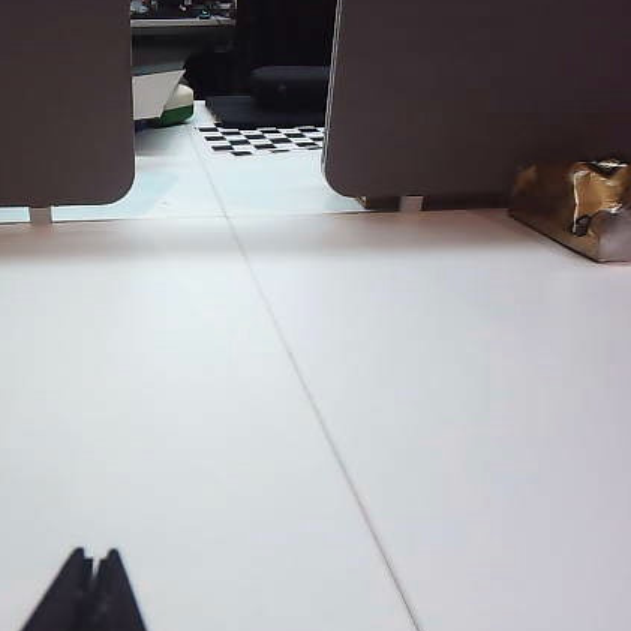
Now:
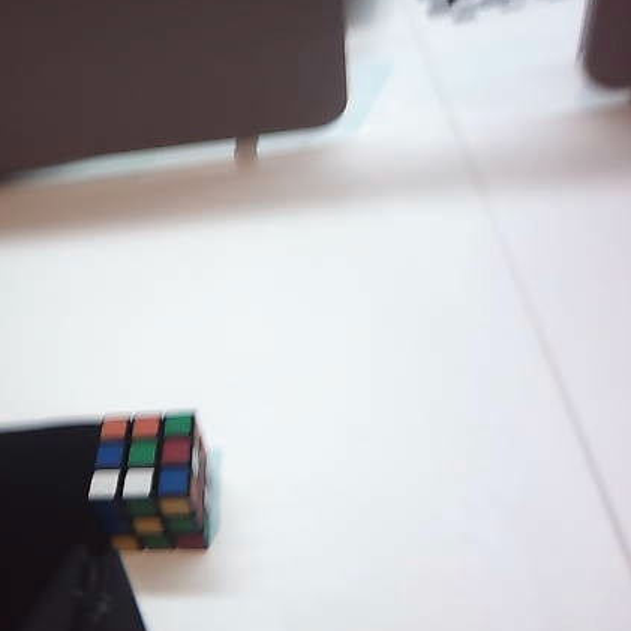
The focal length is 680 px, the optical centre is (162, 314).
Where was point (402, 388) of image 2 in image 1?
[162, 381]
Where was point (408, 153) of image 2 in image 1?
[186, 230]
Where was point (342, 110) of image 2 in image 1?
[129, 187]
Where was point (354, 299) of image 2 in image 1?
[126, 319]
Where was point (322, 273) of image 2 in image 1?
[99, 301]
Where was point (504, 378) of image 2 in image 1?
[254, 373]
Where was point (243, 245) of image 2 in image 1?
[25, 280]
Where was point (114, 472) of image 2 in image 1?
out of view
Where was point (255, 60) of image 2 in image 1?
[51, 125]
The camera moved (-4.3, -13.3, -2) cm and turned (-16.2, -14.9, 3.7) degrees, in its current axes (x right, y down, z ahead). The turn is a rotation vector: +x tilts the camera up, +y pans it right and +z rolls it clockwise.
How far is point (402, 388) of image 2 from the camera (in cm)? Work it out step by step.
Same point in image 1: (162, 381)
Lens distortion: small
Corrected for the turn = (162, 381) rotated by (16.2, 14.9, -3.7) degrees = (343, 179)
Shift in y = 179 - 388 = -209 px
Pixels from centre = 179 - 314 = -135 px
Depth = (focal length * move down - pixels from centre * move ahead) / shift = (680 * (-13.3) - (-135) * (-2)) / (-209) = (-9044 - 270) / (-209) = -9314 / (-209) = 44.6 cm
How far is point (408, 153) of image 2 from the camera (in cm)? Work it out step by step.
Same point in image 1: (186, 230)
Lens distortion: small
Corrected for the turn = (186, 230) rotated by (16.2, 14.9, -3.7) degrees = (367, 4)
Shift in y = 4 - 153 = -149 px
Pixels from centre = 4 - 314 = -310 px
Depth = (focal length * move down - pixels from centre * move ahead) / shift = (680 * (-13.3) - (-310) * (-2)) / (-149) = (-9044 - 620) / (-149) = -9664 / (-149) = 64.9 cm
